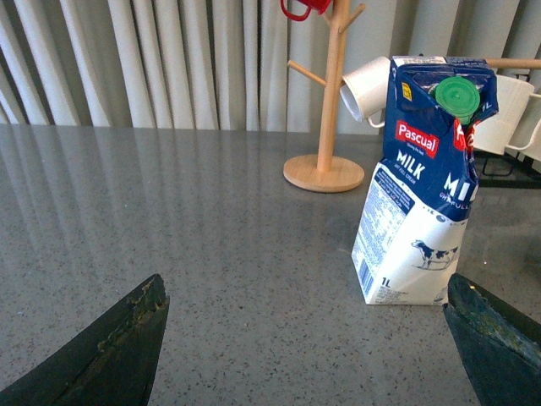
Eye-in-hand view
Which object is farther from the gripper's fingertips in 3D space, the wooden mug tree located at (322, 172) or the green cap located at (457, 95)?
wooden mug tree

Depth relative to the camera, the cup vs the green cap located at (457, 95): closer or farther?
farther

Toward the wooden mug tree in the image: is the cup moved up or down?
down

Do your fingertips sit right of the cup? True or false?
false

